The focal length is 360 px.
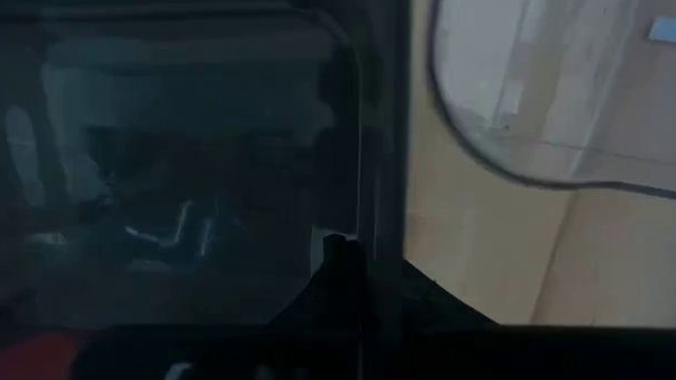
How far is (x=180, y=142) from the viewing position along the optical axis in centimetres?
17.2

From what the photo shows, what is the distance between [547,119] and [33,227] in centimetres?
26.1

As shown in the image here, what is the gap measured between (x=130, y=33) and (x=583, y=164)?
0.736 feet

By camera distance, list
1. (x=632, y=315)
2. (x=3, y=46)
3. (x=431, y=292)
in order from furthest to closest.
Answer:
(x=632, y=315)
(x=3, y=46)
(x=431, y=292)

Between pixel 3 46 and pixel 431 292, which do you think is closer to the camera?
pixel 431 292

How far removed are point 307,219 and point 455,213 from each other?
0.253 ft

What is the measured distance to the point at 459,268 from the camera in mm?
195

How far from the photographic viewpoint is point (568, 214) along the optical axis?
0.603 feet

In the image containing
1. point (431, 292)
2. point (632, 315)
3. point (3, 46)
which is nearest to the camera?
point (431, 292)

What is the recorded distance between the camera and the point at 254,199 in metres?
0.18

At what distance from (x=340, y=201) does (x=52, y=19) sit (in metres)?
0.16

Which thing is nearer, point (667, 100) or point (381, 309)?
point (381, 309)

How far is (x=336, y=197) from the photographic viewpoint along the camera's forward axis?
177 millimetres

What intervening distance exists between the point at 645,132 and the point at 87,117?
0.871 feet

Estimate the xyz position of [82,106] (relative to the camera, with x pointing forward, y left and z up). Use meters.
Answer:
(0.170, 0.122, 0.040)

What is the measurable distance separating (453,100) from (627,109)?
80 millimetres

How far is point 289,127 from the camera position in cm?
17.2

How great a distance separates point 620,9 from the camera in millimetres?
164

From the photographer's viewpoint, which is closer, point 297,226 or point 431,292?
point 431,292

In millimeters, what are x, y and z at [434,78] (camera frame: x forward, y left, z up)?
(179, -47, 55)

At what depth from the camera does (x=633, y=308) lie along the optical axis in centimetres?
18.9

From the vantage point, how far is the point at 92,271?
0.18 m

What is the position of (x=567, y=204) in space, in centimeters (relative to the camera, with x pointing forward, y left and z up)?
(18.3, -11.5, -0.7)
